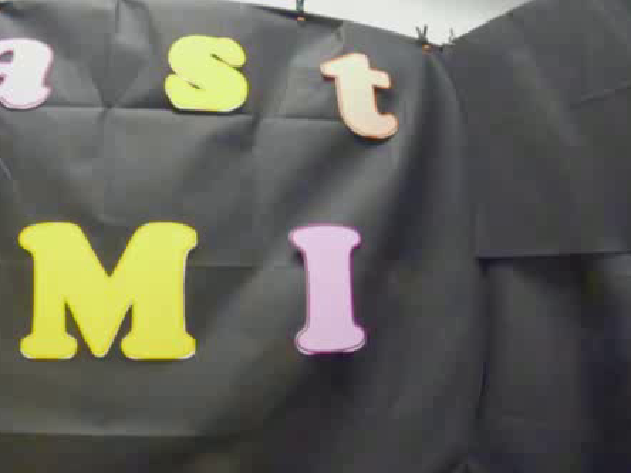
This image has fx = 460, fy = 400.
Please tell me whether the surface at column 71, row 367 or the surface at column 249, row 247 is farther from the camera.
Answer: The surface at column 249, row 247
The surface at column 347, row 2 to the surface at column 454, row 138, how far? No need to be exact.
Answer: 55 cm
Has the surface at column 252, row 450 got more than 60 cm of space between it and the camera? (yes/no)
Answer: Yes
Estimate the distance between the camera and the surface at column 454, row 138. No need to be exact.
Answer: 116 cm
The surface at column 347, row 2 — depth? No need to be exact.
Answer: 120 cm
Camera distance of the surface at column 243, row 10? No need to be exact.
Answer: 108 cm
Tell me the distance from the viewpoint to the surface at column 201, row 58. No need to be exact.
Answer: 100 cm
